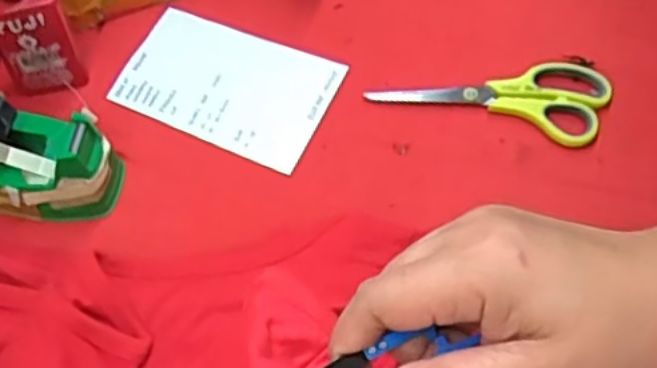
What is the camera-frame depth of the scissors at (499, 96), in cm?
62.4
